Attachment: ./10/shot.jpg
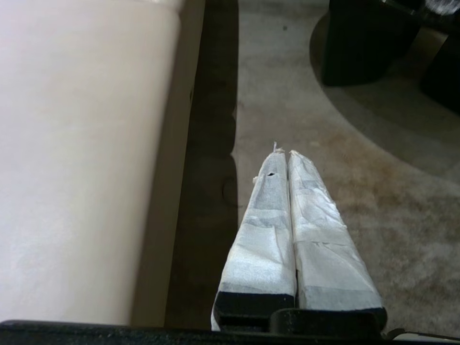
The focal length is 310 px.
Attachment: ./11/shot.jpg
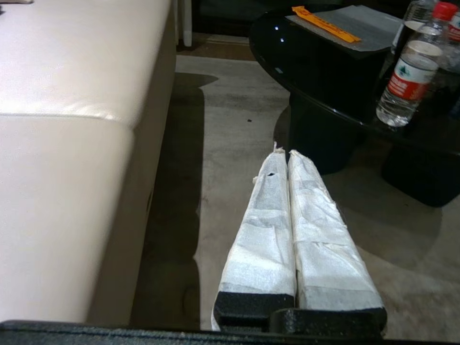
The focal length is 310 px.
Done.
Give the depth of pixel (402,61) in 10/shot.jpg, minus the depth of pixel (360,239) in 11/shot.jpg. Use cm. 24.2 cm
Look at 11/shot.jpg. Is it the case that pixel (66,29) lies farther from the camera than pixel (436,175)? no
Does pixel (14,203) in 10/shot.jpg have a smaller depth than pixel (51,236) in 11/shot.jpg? yes
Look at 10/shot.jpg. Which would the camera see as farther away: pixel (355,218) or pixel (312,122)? pixel (312,122)
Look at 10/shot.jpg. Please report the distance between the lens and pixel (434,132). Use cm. around 95.0 cm
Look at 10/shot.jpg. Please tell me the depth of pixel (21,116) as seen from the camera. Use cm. around 36.7 cm
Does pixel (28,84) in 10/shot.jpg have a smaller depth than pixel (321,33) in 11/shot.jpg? yes
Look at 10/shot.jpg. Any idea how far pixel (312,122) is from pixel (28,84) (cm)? around 75.9 cm
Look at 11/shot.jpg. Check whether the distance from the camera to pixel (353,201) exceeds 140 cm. no
